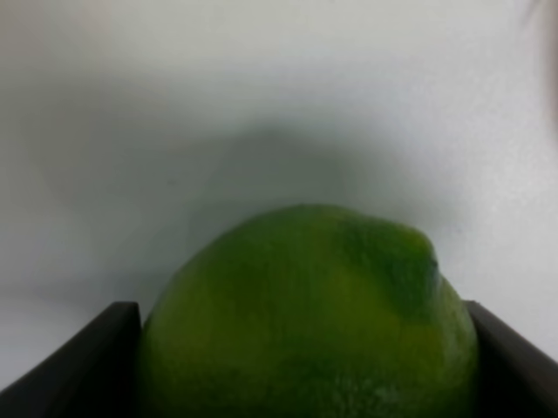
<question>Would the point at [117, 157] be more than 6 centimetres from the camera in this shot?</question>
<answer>Yes</answer>
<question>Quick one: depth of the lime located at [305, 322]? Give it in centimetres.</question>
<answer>7.8 centimetres, roughly.</answer>
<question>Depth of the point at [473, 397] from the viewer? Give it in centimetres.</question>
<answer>Somewhere near 8.8 centimetres.</answer>
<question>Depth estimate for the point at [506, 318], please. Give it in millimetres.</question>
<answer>It's about 126 millimetres away.</answer>
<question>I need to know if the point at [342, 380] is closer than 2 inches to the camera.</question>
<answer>No</answer>
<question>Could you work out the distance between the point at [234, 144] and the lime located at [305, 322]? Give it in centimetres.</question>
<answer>Best guess: 4.7 centimetres.</answer>
